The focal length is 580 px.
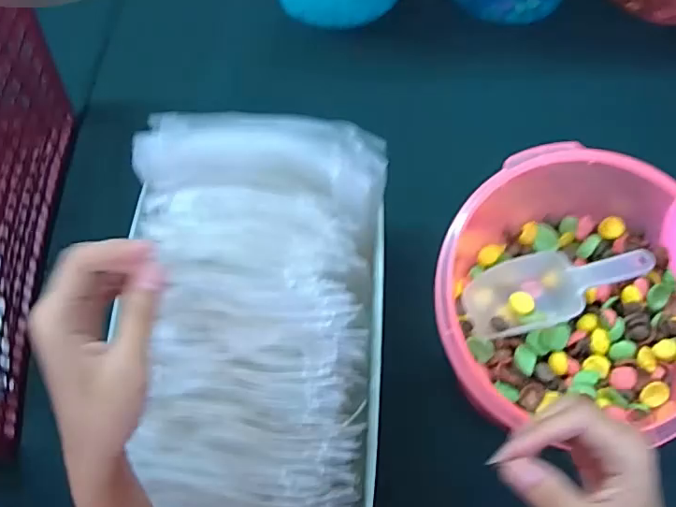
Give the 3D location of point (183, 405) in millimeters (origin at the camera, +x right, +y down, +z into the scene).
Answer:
(-121, 120, 424)

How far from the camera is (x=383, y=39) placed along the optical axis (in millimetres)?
704

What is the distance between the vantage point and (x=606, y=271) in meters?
0.40

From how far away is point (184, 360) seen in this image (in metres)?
0.44

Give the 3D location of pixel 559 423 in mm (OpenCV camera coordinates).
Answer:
(98, 81, 242)

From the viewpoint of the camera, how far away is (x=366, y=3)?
65.4 centimetres

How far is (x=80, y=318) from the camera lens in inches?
9.73

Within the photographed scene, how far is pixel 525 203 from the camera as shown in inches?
18.24

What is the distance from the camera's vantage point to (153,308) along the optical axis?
262mm

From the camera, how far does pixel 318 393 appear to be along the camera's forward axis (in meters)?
0.42

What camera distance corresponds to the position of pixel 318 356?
1.414 ft

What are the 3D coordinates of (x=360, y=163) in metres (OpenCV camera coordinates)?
(0.017, -0.070, 0.449)
